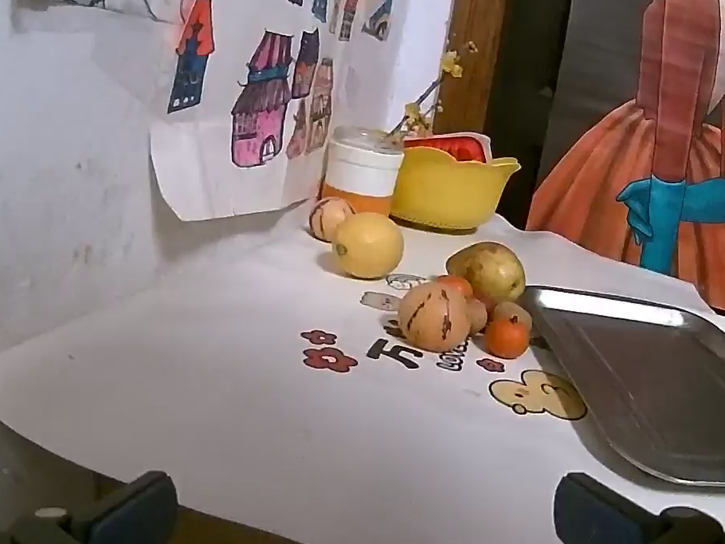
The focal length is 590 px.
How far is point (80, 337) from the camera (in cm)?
28.4
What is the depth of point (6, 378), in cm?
23.1
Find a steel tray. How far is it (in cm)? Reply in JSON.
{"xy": [676, 398], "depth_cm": 36.1}
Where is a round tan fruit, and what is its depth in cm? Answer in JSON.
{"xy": [433, 315], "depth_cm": 35.5}
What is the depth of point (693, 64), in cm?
88.3
